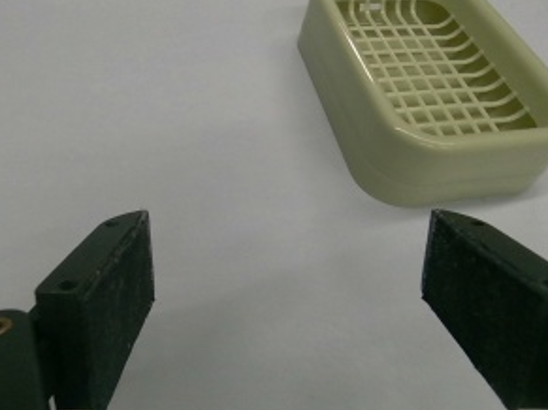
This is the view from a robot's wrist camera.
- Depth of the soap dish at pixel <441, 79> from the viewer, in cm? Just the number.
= 19.2
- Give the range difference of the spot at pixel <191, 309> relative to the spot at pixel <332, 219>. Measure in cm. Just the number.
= -2.8
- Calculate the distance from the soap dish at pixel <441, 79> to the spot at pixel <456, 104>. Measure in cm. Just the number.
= 1.7
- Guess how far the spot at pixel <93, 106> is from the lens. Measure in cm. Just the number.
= 17.7
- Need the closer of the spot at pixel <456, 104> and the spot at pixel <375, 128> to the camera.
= spot at pixel <375, 128>
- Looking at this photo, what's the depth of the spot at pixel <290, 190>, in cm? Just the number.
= 16.5
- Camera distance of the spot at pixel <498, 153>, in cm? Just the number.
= 15.4
